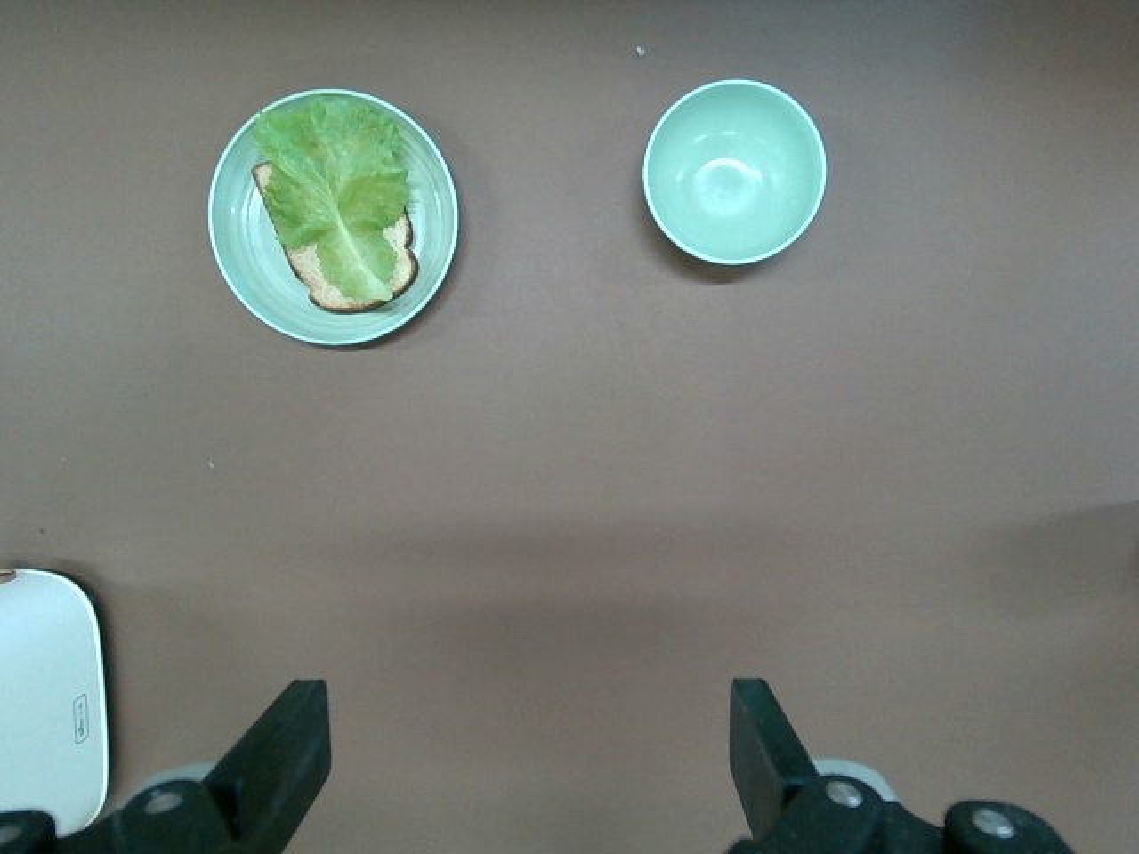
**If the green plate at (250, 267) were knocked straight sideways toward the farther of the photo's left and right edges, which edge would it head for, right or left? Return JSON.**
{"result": "right"}

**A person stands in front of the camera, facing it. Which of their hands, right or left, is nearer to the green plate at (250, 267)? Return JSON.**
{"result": "right"}

